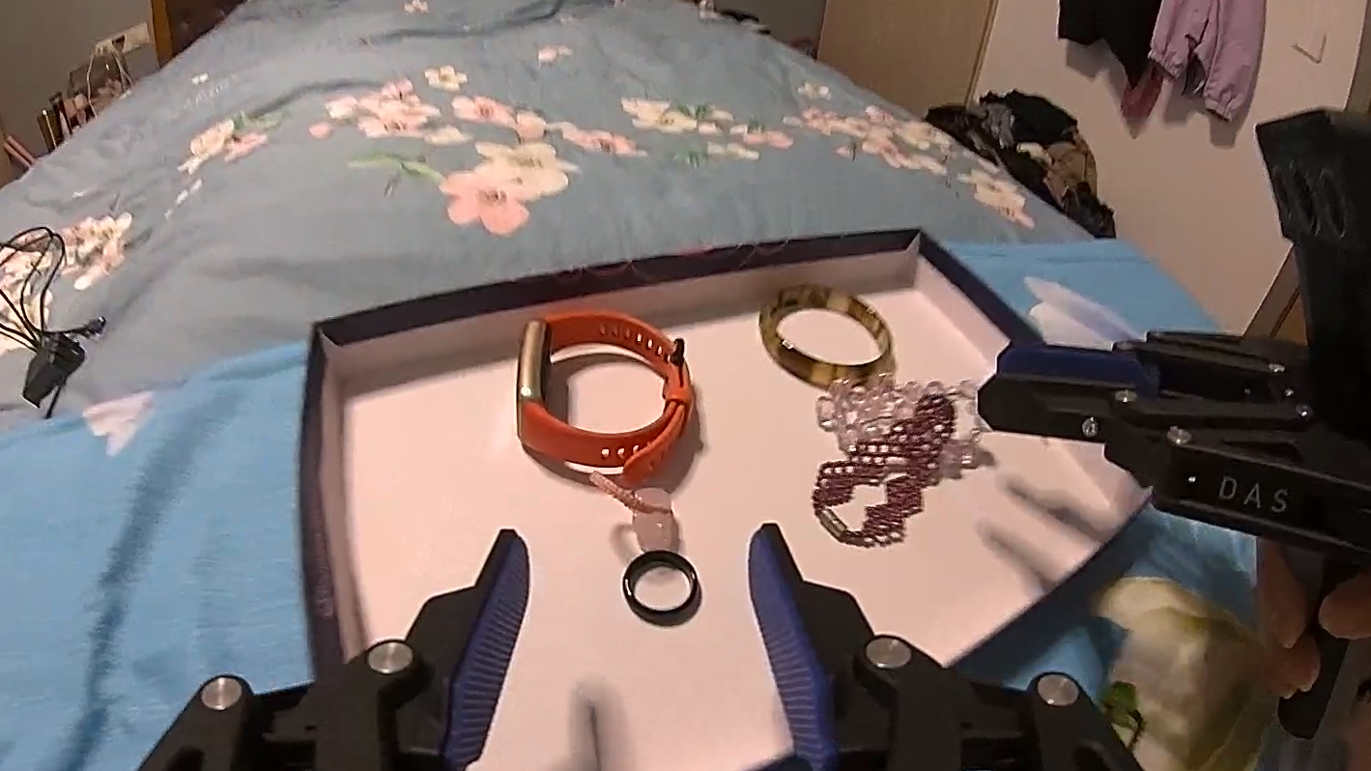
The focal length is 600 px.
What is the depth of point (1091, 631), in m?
0.158
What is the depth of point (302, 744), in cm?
6.1
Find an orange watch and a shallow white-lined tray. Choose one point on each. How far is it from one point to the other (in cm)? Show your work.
Orange watch: at (548, 436), depth ≈ 18.9 cm
Shallow white-lined tray: at (623, 715), depth ≈ 14.2 cm
Gap in the image plane ≈ 7.6 cm
Depth gap = 18.9 − 14.2 = 4.7 cm
Distance = √(gap in the image plane² + depth gap²) = √(7.6² + 4.7²) = 8.9 cm
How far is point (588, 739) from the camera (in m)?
0.137
